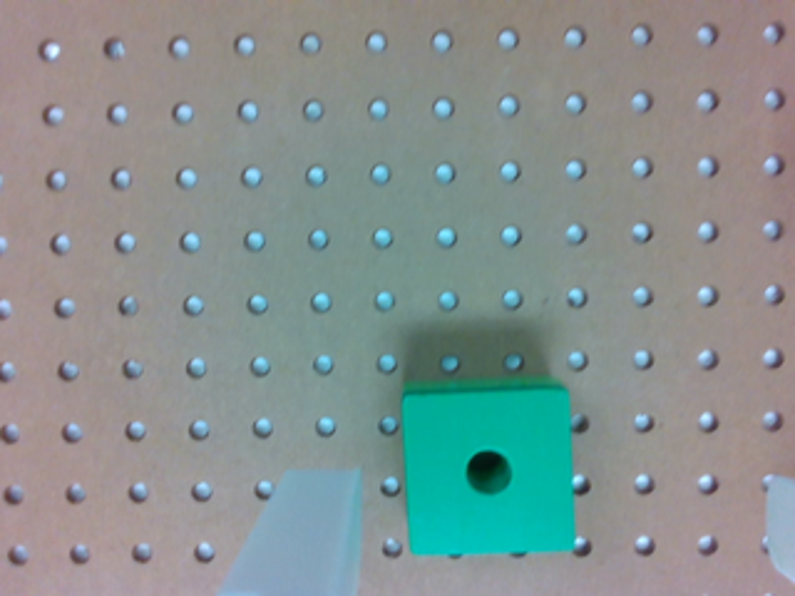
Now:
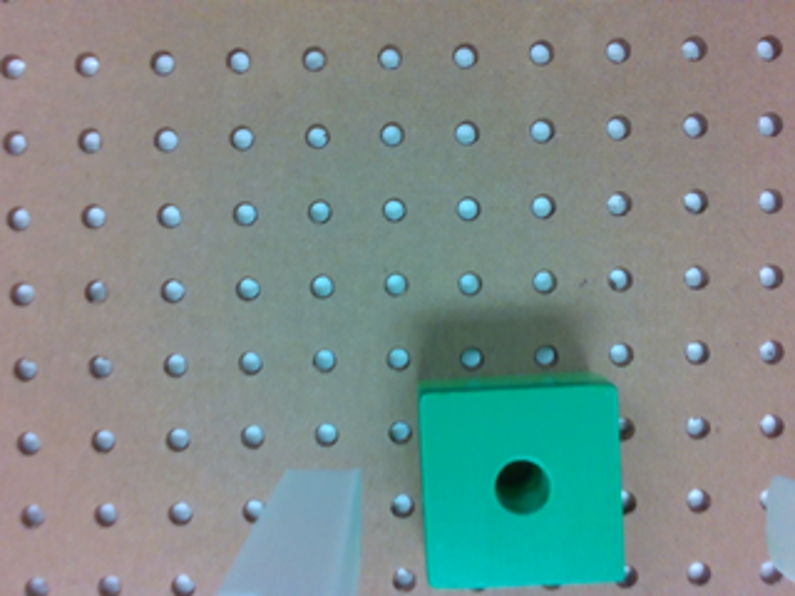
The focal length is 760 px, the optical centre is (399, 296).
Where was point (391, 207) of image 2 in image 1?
[380, 235]
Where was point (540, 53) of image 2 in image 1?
[508, 105]
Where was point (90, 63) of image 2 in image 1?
[120, 112]
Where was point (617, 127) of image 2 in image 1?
[574, 169]
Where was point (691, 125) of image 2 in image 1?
[639, 167]
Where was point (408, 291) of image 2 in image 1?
[395, 307]
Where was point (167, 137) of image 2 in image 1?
[187, 176]
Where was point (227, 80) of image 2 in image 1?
[238, 128]
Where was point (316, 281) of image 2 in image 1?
[316, 298]
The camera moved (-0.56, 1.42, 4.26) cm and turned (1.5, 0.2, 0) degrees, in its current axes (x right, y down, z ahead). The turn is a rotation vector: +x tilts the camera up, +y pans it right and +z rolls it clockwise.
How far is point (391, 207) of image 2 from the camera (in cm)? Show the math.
In image 1: (380, 235)
Lens distortion: small
Without the rotation = (380, 235) rotated by (-1.5, -0.2, 0) degrees = (377, 255)
Shift in y = 255 − 207 = 48 px
Pixels from centre = 255 − 296 = -41 px
Depth = (focal length × move down − pixels from centre × move ahead) / shift = (760 × 1.42 − (-41) × 4.26) / 48 = (1079.2 − (-174.66)) / 48 = 1253.86 / 48 = 26.1 cm
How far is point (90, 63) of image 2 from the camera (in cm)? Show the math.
In image 1: (120, 112)
Lens distortion: small
Without the rotation = (120, 112) rotated by (-1.5, -0.2, 0) degrees = (119, 133)
Shift in y = 133 − 63 = 70 px
Pixels from centre = 133 − 296 = -163 px
Depth = (focal length × move down − pixels from centre × move ahead) / shift = (760 × 1.42 − (-163) × 4.26) / 70 = (1079.2 − (-694.38)) / 70 = 1773.58 / 70 = 25.3 cm
